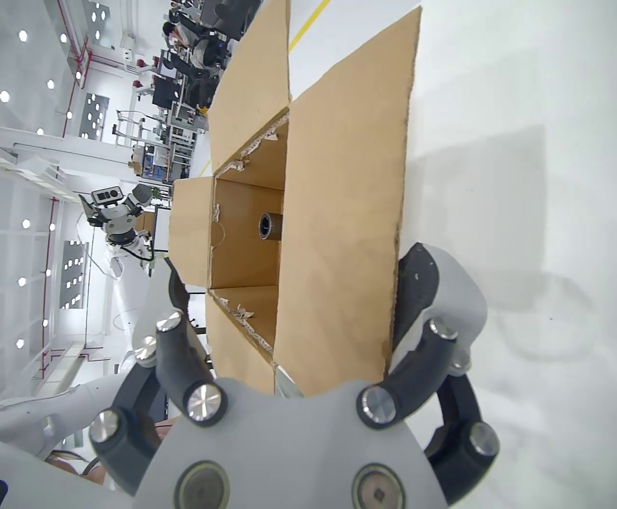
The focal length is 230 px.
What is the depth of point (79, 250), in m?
5.396
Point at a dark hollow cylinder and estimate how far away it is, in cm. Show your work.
Position in the image: (271, 223)
Edges: (269, 240), (271, 213)
Size in pixels = sqrt((271 - 269)**2 + (240 - 213)**2) = 27 px
Actual size ~ 4.8 cm
Depth = focal length * actual size / size in pixels = 230 * 4.8 / 27 = 40.9 cm
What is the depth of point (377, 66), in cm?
11.2
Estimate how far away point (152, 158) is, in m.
4.772
